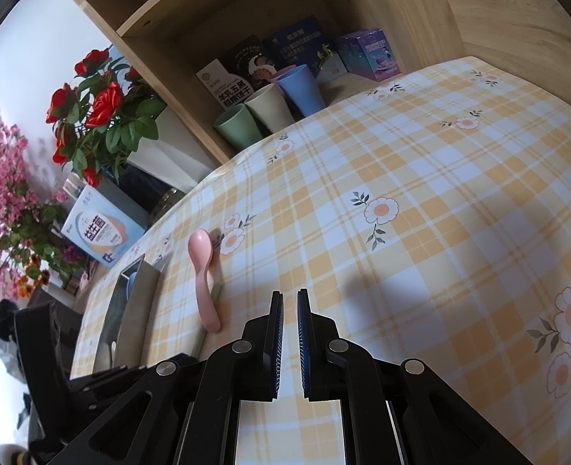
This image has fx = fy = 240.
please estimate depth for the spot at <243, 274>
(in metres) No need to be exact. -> 0.24 metres
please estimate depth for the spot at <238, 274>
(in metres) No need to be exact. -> 0.24 metres
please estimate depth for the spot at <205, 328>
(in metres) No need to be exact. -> 0.21 metres
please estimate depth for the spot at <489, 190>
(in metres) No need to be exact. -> 0.14 metres
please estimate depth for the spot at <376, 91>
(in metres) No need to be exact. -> 0.34 metres
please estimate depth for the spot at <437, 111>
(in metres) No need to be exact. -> 0.23 metres
